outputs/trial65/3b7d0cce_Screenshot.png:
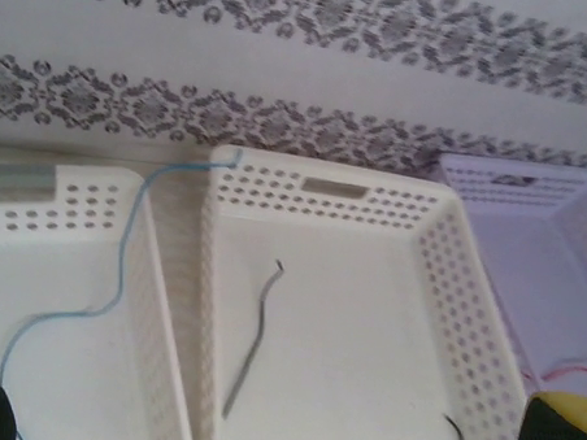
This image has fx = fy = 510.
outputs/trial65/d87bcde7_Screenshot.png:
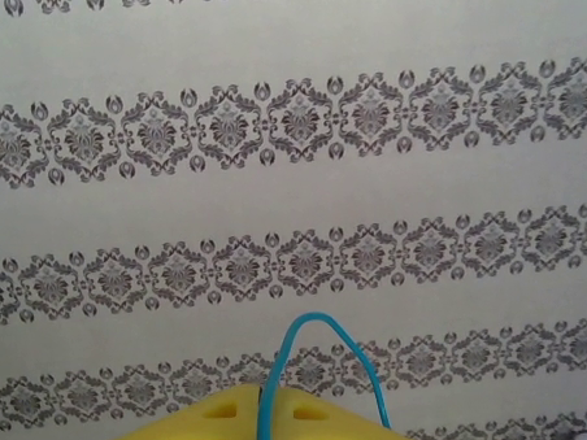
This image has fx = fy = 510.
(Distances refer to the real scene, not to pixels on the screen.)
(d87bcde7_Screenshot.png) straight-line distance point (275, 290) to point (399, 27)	0.25 m
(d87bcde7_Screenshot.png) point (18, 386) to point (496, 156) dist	0.51 m
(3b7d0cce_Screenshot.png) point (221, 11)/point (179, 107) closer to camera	Point (221, 11)
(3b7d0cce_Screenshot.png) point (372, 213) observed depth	0.53 m
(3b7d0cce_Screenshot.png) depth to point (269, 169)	0.46 m
